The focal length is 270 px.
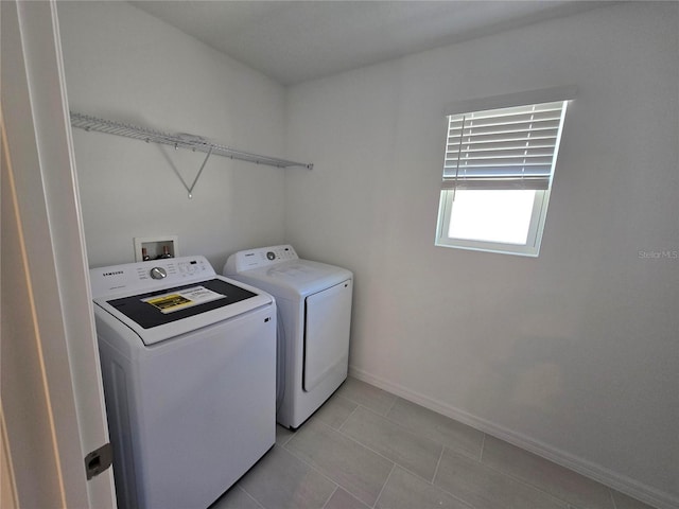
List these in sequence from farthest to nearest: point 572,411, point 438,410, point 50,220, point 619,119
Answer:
point 438,410 → point 572,411 → point 619,119 → point 50,220

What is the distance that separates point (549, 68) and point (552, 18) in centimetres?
23

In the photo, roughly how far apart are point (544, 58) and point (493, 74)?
229 millimetres

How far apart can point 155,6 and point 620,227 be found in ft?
8.52

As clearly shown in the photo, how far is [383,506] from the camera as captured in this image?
132cm

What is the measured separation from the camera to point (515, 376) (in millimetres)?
1647

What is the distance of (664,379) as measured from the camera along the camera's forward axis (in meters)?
1.31

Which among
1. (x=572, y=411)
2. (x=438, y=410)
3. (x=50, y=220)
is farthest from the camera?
(x=438, y=410)

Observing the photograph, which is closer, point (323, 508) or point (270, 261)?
point (323, 508)

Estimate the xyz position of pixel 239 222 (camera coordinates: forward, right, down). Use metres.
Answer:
(2.10, -0.78, -0.25)

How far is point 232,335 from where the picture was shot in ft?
3.98

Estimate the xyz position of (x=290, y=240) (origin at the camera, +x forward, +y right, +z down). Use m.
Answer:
(2.49, -0.46, -0.13)

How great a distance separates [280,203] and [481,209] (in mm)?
1603

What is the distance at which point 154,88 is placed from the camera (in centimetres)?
153

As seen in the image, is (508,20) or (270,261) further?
(270,261)

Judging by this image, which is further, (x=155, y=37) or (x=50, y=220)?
(x=155, y=37)

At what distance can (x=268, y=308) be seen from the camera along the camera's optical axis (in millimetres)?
1399

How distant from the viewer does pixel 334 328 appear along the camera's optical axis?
190cm

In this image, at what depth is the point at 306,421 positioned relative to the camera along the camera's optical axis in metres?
1.81

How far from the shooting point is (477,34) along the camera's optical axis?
151cm

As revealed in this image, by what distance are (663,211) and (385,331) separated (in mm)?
1615

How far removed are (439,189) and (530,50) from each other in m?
0.81

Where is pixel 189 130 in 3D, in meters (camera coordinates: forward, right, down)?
(1.71, -0.95, -0.78)
